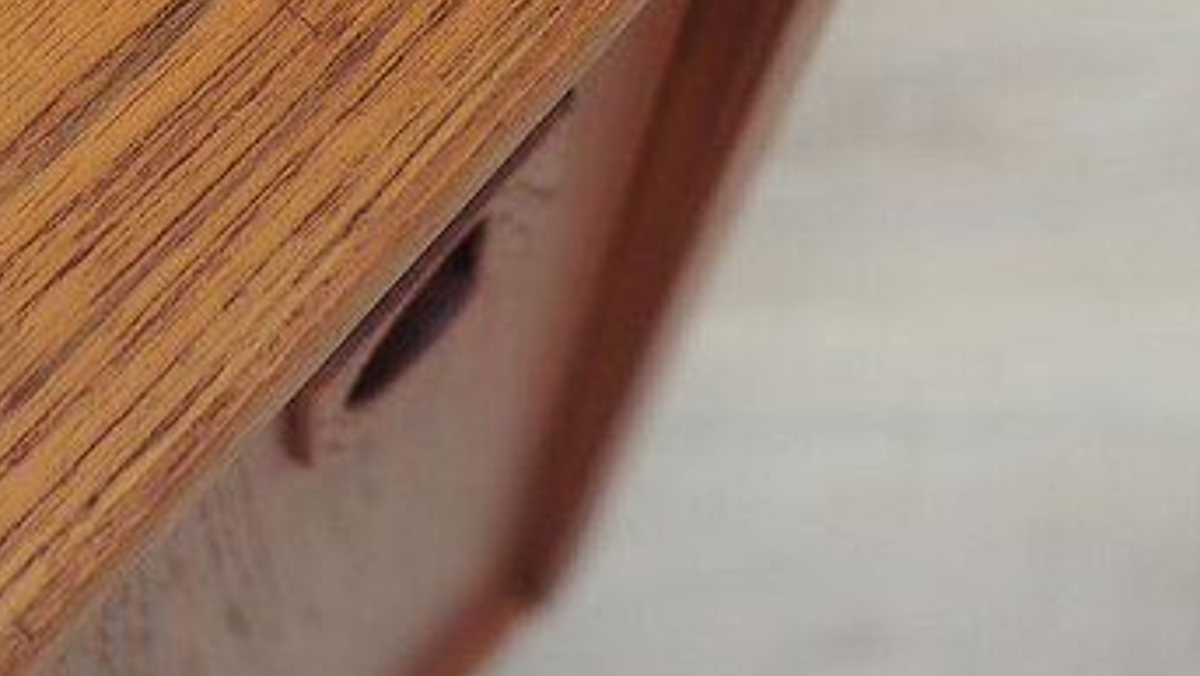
<question>distance from camera to pixel (96, 85)?</question>
<answer>44.7 centimetres</answer>
<question>How far off is pixel (85, 64) from whoever took this picture?</question>
<answer>44.8 centimetres</answer>
<question>closer to camera: pixel (169, 408) or the recessed wood pull?</question>
<answer>pixel (169, 408)</answer>
<question>Tell me the distance between pixel (47, 225) and the recessed wood pull near (407, 316).</question>
<answer>11.7 centimetres</answer>
<question>Pixel (47, 225) is how far from the camera?</question>
<answer>44.2 centimetres</answer>
